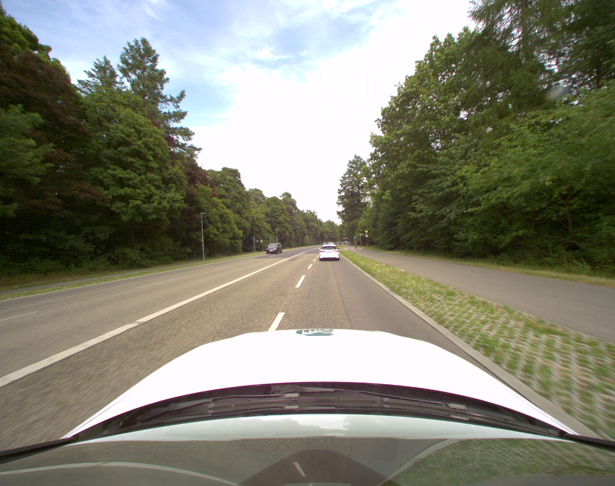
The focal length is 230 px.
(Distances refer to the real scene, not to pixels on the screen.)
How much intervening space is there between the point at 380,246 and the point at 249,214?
26135 mm

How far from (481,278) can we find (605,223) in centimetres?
491

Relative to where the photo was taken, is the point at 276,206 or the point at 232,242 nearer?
the point at 232,242

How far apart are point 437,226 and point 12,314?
20620mm

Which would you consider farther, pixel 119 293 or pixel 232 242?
pixel 232 242

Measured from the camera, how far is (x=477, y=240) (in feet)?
44.2

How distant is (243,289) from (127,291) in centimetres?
386

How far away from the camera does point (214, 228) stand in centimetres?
2869

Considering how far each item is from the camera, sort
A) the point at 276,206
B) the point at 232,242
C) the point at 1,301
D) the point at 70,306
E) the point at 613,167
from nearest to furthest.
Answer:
the point at 70,306 → the point at 1,301 → the point at 613,167 → the point at 232,242 → the point at 276,206

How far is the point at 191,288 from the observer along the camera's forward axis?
817 centimetres

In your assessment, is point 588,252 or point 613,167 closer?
point 613,167

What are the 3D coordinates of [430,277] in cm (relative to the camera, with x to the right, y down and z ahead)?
(474, 140, 914)

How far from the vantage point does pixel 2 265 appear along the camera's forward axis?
40.8 feet

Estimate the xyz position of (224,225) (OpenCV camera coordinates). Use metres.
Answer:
(-13.46, -2.45, 35.29)

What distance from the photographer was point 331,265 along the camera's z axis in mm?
15805

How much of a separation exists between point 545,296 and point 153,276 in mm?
15553

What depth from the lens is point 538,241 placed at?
1118cm

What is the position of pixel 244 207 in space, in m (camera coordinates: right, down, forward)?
(-13.27, -6.59, 45.76)

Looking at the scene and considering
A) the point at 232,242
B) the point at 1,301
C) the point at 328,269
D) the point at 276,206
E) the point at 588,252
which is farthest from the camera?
the point at 276,206

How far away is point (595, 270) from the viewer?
7.96 meters

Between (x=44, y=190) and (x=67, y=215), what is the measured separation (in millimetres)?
1799

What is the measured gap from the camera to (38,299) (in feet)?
23.2

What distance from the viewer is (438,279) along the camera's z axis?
8.62m
